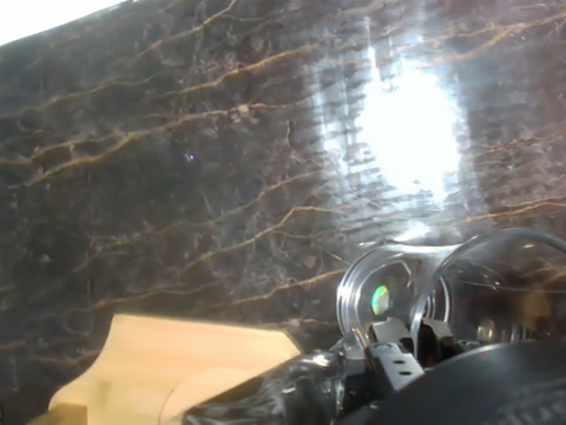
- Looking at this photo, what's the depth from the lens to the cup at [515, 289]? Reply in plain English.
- About 0.30 meters.
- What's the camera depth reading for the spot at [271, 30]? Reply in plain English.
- Around 0.36 meters.
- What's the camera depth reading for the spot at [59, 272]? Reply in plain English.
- Roughly 0.39 meters.
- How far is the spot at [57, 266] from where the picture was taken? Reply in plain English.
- About 0.39 meters from the camera.
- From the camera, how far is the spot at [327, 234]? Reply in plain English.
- 0.35 meters.
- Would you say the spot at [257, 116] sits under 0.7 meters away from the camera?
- yes
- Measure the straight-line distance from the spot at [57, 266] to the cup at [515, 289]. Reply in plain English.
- Roughly 0.31 meters.
